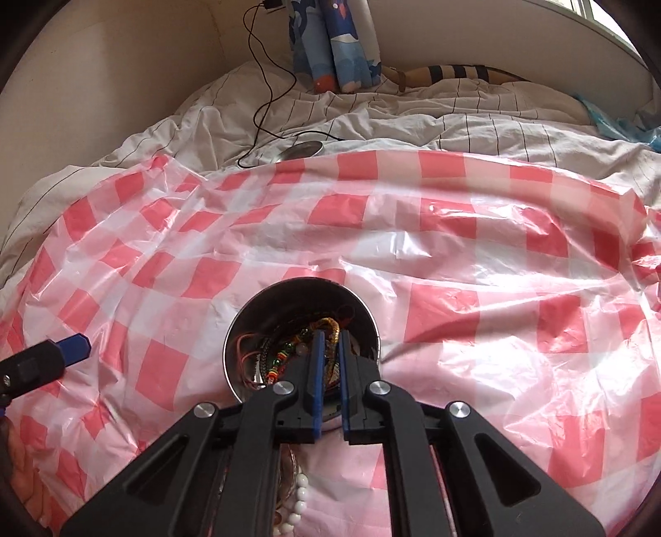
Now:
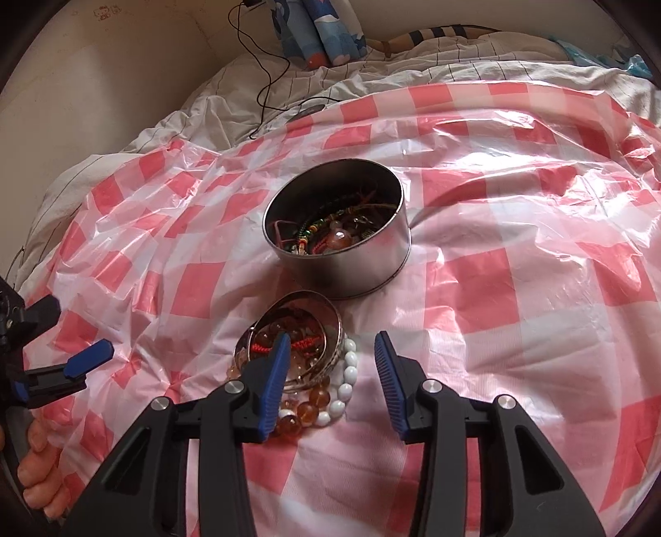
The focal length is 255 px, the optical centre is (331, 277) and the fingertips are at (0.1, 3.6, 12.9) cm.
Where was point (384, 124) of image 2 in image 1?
[382, 202]
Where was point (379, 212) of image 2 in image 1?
[351, 348]
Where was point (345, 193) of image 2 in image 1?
[319, 309]
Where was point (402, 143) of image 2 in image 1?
[397, 237]
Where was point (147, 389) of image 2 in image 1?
[117, 448]
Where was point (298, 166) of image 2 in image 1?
[277, 238]
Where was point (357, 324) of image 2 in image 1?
[312, 464]
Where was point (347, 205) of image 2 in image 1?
[319, 328]
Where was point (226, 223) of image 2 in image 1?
[192, 300]
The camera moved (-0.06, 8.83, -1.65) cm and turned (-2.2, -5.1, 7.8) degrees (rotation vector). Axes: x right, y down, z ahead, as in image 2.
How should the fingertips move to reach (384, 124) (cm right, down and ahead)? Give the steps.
Match in image 1: (382, 202)
Lens distortion: too large to triangulate
Depth by eye ≈ 26.2 cm
Right of the camera ≈ 6.4 cm
Down from the camera ≈ -18.3 cm
Offset = (right, down, depth) − fingertips = (6.4, -18.3, 26.2) − (0.1, 3.6, 12.9) = (6.3, -21.9, 13.3) cm
Between the fingers? no
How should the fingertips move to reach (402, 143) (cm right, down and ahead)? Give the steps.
Match in image 1: (397, 237)
Lens distortion: too large to triangulate
Depth by eye ≈ 23.8 cm
Right of the camera ≈ 7.5 cm
Down from the camera ≈ -14.3 cm
Offset = (right, down, depth) − fingertips = (7.5, -14.3, 23.8) − (0.1, 3.6, 12.9) = (7.4, -17.9, 10.9) cm
Between the fingers? no
